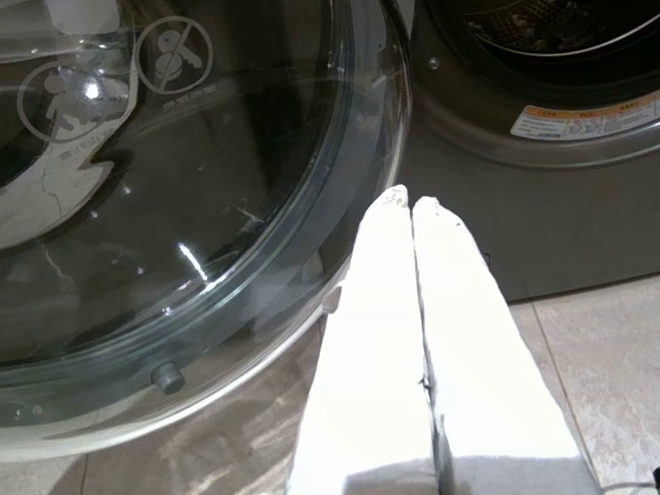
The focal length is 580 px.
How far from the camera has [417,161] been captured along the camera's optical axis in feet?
2.10

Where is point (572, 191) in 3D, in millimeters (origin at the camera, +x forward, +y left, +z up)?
(713, -300, 70)

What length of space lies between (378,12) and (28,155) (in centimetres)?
26.1

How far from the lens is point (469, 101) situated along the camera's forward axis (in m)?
0.63

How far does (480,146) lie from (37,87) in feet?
1.50

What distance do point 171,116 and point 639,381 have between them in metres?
0.73

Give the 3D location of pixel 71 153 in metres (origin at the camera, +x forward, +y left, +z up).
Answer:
(0.376, 0.164, 0.060)

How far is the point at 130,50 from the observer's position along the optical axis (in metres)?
0.37

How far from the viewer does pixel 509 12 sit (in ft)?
3.24

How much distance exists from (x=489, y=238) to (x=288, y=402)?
36.2 centimetres

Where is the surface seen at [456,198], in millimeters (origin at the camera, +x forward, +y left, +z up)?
(692, -150, 59)

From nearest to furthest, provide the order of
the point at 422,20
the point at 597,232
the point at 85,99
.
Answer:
1. the point at 85,99
2. the point at 422,20
3. the point at 597,232

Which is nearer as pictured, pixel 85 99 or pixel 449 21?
pixel 85 99

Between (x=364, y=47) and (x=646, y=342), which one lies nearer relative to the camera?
(x=364, y=47)

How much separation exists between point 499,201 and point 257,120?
1.233 feet

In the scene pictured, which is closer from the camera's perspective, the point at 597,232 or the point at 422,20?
the point at 422,20

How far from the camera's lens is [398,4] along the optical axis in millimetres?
449

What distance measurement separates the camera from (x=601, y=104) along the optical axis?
2.167 ft

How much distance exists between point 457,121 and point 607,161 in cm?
19.6

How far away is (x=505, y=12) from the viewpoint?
98.8cm

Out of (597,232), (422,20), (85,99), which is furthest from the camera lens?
(597,232)

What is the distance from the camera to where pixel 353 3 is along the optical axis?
41.7cm

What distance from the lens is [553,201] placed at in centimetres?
71.8
